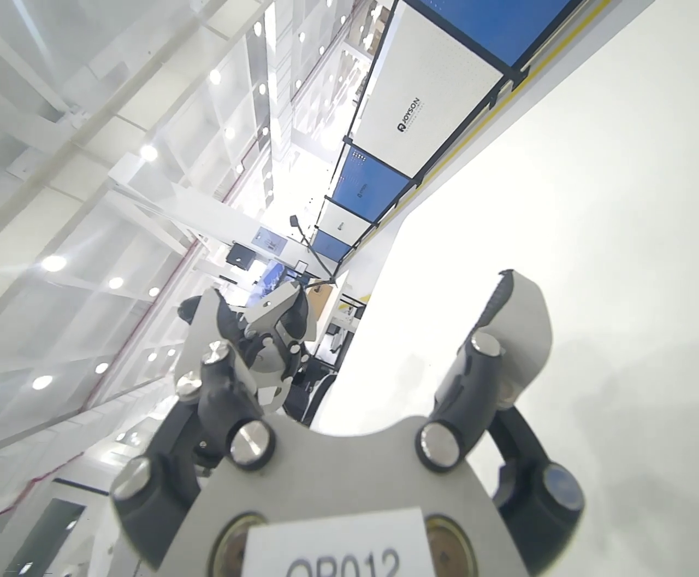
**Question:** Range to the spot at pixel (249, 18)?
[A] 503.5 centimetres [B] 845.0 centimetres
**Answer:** A

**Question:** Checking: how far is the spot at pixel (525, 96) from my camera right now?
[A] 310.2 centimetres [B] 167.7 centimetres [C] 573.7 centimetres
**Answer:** B

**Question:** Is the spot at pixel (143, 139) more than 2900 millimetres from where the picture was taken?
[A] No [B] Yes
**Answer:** B

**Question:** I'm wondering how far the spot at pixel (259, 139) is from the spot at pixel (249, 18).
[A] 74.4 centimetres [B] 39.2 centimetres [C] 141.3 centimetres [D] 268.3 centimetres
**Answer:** D

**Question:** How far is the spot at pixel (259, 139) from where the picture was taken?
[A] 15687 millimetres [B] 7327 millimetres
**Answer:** B

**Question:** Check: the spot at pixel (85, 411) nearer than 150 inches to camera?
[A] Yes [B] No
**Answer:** B

